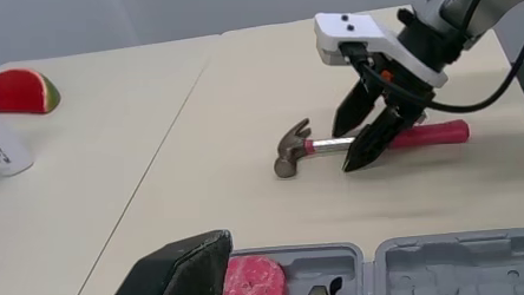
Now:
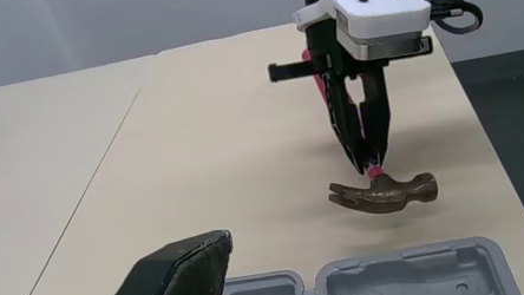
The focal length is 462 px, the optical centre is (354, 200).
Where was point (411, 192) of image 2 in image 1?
moved
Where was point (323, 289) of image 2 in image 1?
[382, 263]
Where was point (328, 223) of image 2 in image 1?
[386, 204]
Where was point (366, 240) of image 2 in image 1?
[422, 222]
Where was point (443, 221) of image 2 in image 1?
[497, 211]
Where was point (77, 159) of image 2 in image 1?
[146, 127]
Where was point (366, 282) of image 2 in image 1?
[422, 260]
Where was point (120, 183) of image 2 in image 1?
[187, 152]
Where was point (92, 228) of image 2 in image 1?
[161, 191]
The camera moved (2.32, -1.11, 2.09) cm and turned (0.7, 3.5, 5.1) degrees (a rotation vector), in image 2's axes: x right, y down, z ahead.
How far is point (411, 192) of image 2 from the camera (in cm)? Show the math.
Same point in image 1: it moved, so can't triangulate
Depth by eye ≈ 30.6 cm
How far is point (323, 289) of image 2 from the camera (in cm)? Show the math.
Same point in image 1: (382, 263)
Lens distortion: small
Without the rotation = (382, 263) rotated by (-0.7, -3.5, -5.1) degrees = (360, 267)
Disparity in x = 360 − 323 = 37 px
Pixels from centre = 360 − 354 = 6 px
Depth = (focal length × move right − pixels from centre × move ahead) / disparity = (462 × 2.32 − 6 × 2.09) / 37 = (1071.84 − 12.54) / 37 = 1059.3 / 37 = 28.6 cm
